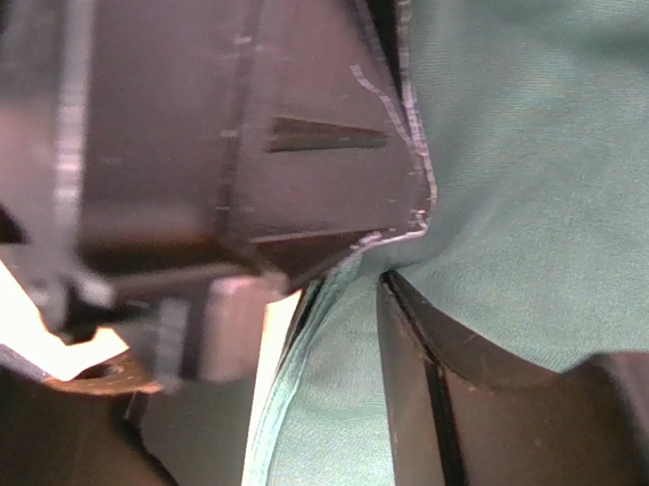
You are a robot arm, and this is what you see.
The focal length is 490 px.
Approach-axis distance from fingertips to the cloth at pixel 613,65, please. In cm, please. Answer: 5
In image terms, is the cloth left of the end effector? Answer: nope
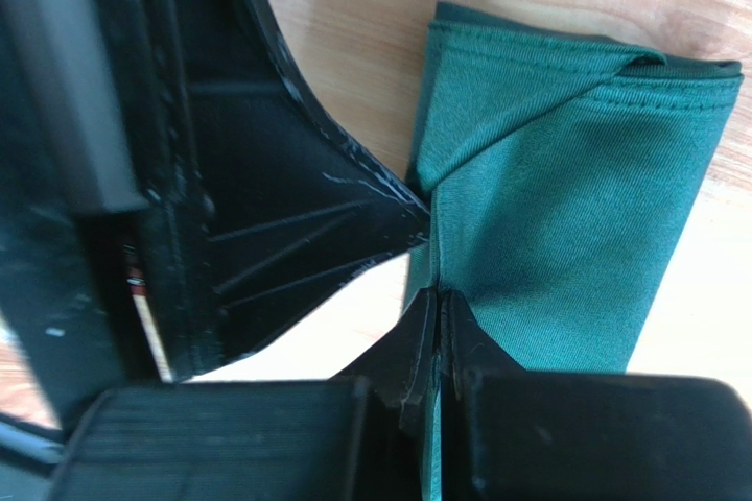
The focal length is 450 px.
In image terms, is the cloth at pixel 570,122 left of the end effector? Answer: nope
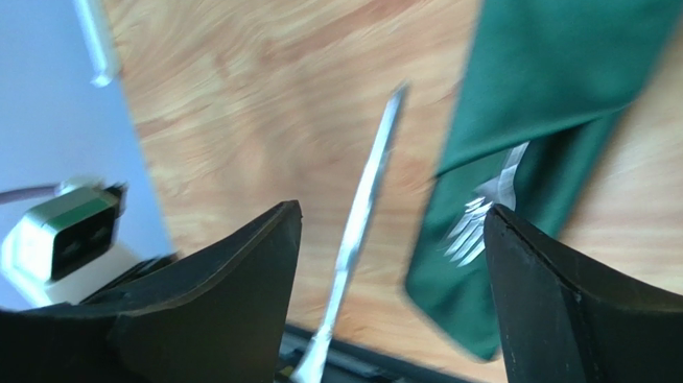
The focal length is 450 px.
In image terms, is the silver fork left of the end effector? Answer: nope
